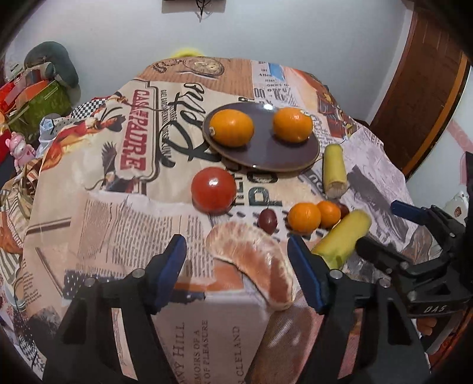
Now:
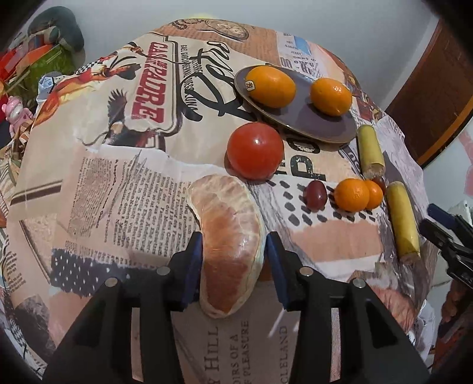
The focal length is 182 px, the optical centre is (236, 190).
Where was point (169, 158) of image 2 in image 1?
[150, 200]
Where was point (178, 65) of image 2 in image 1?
[158, 112]
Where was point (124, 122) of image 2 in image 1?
[115, 172]
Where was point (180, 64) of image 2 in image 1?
[160, 111]
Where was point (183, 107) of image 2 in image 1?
[160, 155]
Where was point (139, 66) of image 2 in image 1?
[124, 118]
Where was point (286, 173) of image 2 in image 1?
[243, 204]
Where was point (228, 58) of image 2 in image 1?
[202, 99]
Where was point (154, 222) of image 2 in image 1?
[138, 245]
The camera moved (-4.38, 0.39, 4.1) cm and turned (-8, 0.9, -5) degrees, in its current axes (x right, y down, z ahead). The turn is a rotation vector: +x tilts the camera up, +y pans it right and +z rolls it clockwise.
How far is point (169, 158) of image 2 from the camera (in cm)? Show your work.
In image 1: (150, 200)
Lens distortion: too large to triangulate
Estimated depth ≈ 15.2 cm
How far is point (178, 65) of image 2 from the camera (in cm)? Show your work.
In image 1: (158, 112)
Lens distortion: too large to triangulate
Estimated depth ≈ 24.0 cm
